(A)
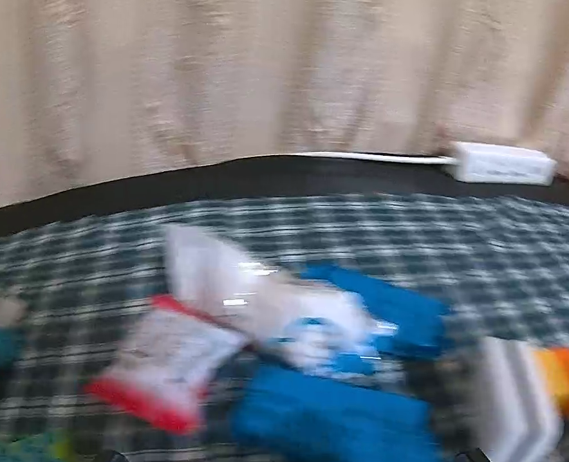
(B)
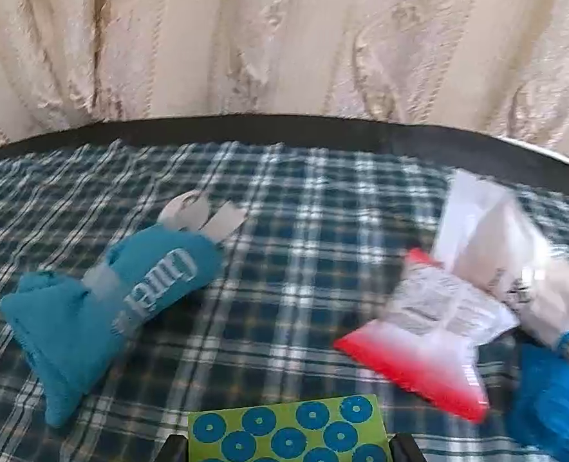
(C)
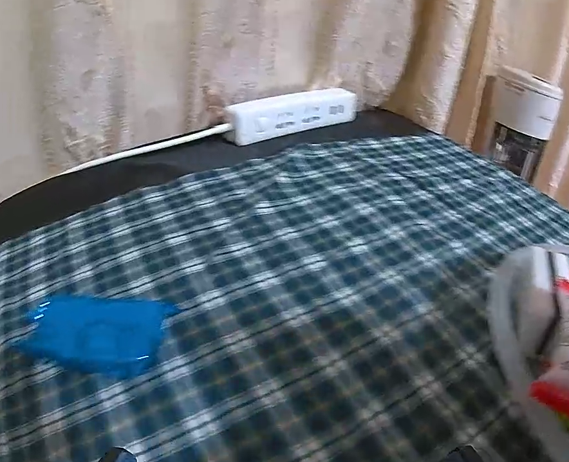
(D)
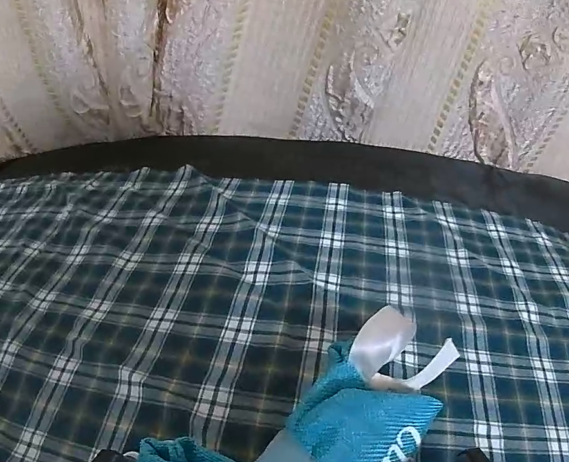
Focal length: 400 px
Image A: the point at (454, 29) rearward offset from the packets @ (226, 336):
18.7 cm
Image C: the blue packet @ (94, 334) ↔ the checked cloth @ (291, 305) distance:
11.7 cm
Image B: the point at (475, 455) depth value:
12.4 cm
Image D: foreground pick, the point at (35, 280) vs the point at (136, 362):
The point at (136, 362)
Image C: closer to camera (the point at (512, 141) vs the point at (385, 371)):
The point at (385, 371)
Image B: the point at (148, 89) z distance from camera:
38.6 cm
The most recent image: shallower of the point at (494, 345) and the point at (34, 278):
The point at (494, 345)
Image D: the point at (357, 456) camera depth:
8.9 cm
